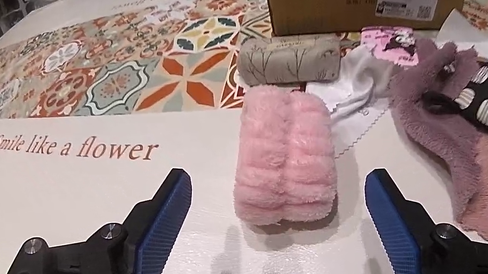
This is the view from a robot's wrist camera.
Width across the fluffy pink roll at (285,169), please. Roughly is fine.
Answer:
About 5 centimetres.
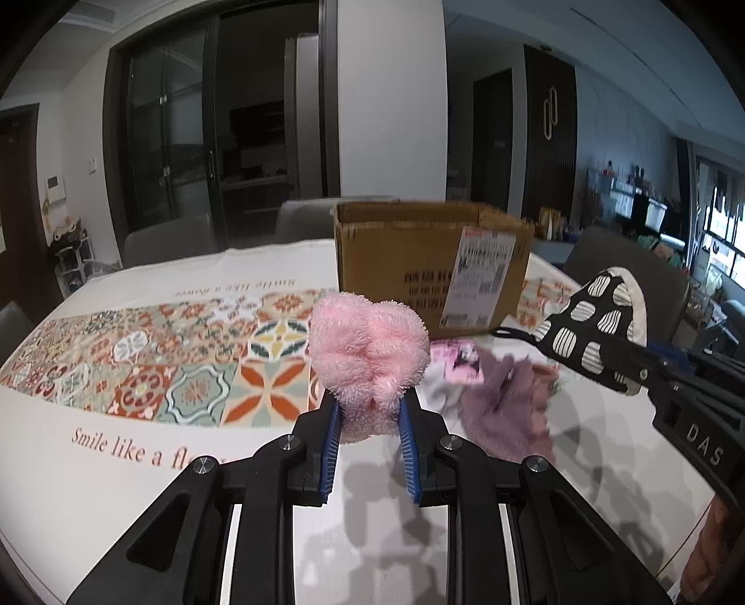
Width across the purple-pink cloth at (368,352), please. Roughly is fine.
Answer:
About 5 centimetres.
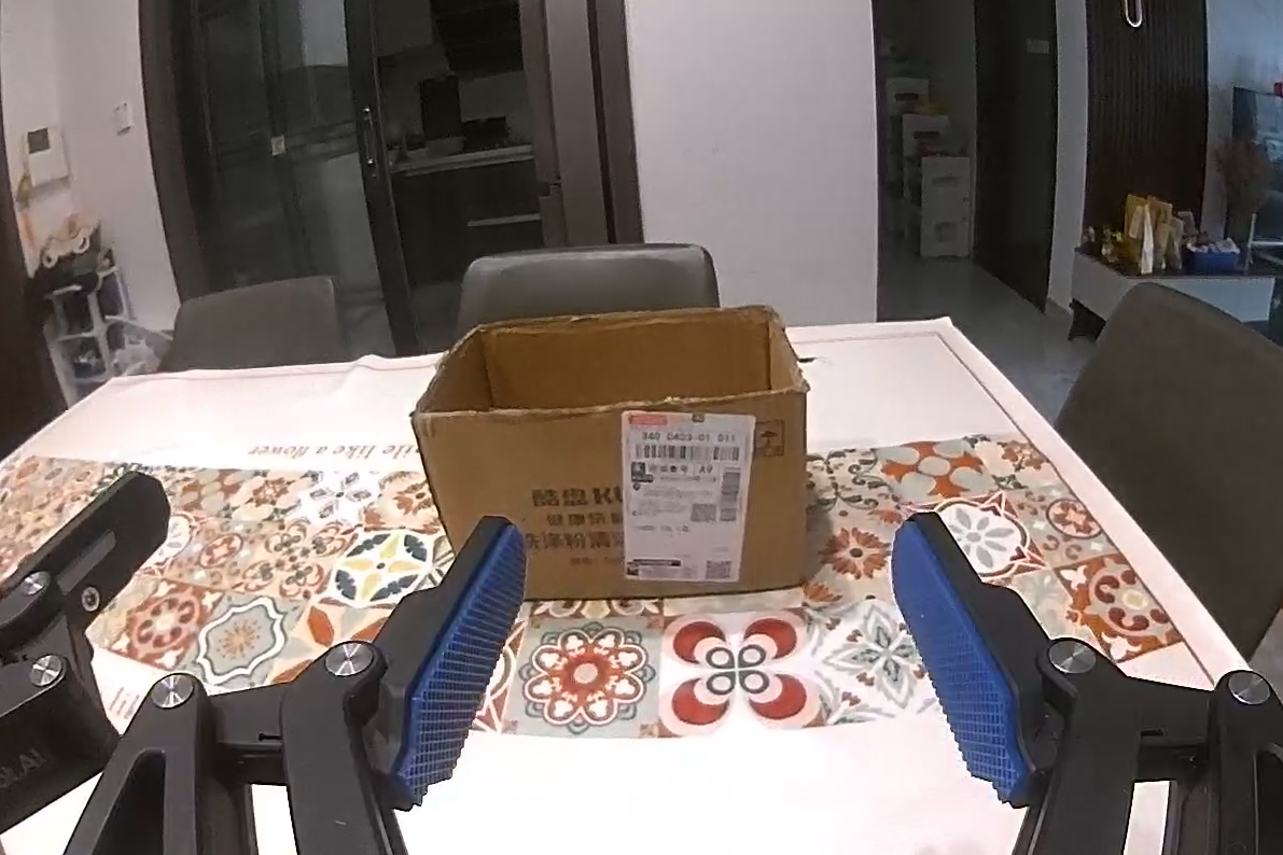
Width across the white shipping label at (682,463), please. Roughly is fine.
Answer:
About 7 centimetres.
